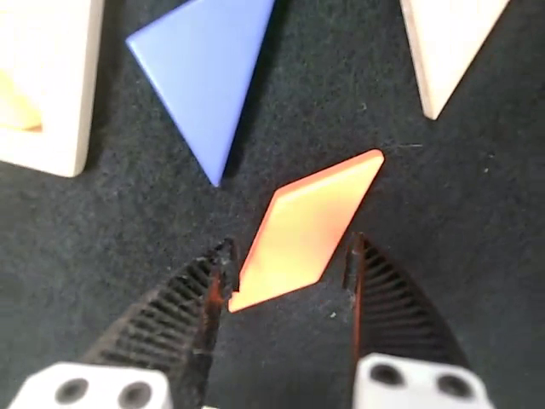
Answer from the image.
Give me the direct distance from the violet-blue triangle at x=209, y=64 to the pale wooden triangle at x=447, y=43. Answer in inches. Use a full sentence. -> A straight line from the violet-blue triangle at x=209, y=64 to the pale wooden triangle at x=447, y=43 would be 2.6 inches long.
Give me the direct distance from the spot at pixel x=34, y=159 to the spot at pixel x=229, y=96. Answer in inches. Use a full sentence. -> A straight line from the spot at pixel x=34, y=159 to the spot at pixel x=229, y=96 would be 2.5 inches long.
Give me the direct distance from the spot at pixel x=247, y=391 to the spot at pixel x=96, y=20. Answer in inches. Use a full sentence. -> A straight line from the spot at pixel x=247, y=391 to the spot at pixel x=96, y=20 would be 5.8 inches long.
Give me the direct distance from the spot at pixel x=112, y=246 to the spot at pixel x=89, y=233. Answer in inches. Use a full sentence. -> A straight line from the spot at pixel x=112, y=246 to the spot at pixel x=89, y=233 would be 0.4 inches long.
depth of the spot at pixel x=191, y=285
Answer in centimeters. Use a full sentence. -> Seen from the camera, the spot at pixel x=191, y=285 lies at a depth of 10.4 centimeters.
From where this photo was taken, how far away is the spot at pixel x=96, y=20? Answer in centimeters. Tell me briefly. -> The spot at pixel x=96, y=20 sits 10.6 centimeters from the camera.
